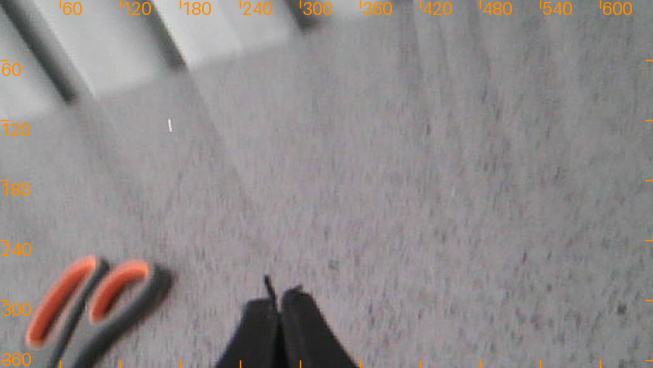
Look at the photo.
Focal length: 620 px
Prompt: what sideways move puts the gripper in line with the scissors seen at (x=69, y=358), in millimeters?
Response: Left 105mm

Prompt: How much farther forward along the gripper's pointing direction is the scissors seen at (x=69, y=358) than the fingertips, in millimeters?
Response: 163mm

